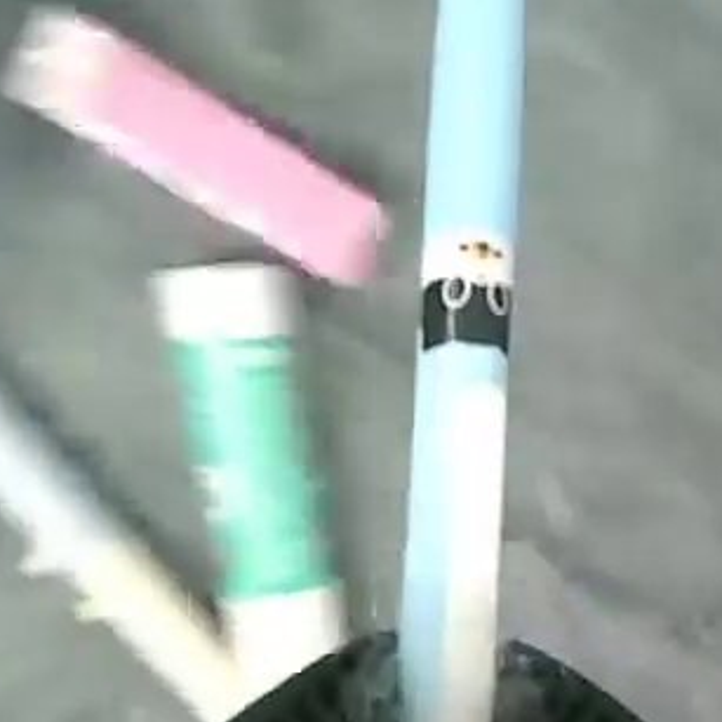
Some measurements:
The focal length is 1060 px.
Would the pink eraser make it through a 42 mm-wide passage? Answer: Yep.
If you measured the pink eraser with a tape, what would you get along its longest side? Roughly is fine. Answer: Around 72 mm.
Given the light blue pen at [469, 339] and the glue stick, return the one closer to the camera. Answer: The light blue pen.
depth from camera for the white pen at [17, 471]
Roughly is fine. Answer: Around 203 mm.
